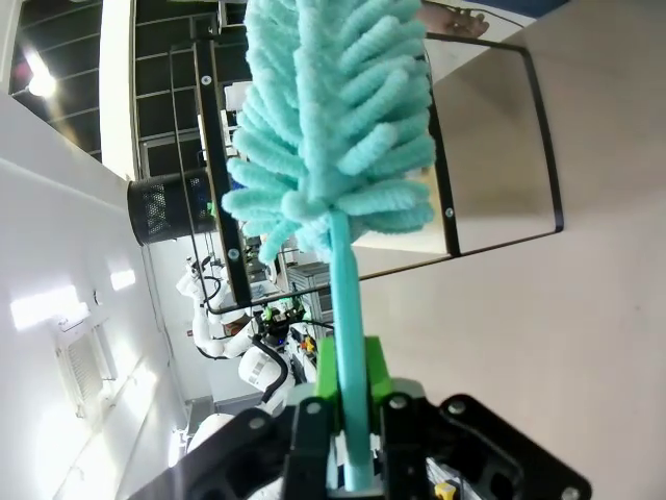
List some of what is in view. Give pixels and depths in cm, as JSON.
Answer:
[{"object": "duster", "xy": [324, 116], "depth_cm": 12.9}]

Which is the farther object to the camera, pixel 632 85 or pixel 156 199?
pixel 156 199

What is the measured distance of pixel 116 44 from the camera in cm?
436.6

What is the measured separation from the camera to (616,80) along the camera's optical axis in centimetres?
24.2

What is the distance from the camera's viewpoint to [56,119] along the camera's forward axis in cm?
416.6

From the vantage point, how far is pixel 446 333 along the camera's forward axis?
63.5 centimetres

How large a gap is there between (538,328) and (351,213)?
386 mm

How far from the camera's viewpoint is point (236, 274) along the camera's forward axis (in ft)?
0.859

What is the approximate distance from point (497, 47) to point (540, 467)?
1.379 feet

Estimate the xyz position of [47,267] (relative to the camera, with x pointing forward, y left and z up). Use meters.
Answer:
(2.297, 2.208, -0.071)

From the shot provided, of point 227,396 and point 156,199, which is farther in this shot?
point 227,396

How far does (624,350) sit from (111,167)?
5970 mm

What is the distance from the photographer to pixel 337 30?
12.9 centimetres

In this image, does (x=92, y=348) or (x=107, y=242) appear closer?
(x=92, y=348)

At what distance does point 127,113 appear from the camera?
4731mm

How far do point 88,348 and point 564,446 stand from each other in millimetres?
3445

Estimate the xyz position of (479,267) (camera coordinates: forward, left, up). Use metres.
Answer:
(0.515, -0.211, -0.013)

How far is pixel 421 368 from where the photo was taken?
750mm
